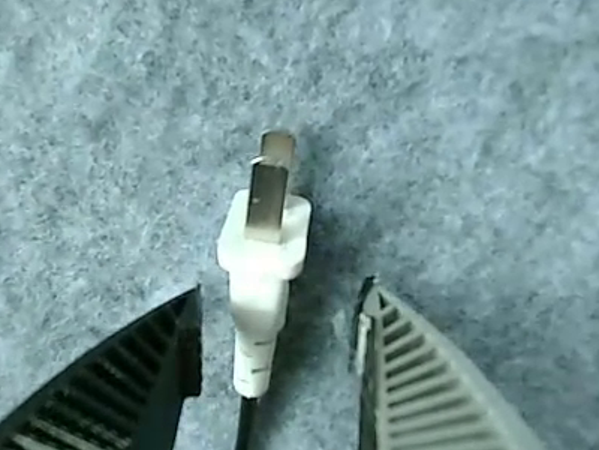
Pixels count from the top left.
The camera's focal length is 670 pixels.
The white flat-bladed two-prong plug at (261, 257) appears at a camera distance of 114 millimetres.
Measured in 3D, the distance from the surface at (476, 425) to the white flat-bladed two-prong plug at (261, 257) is 42 millimetres.
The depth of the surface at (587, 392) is 141 millimetres.
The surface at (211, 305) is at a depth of 139 millimetres.
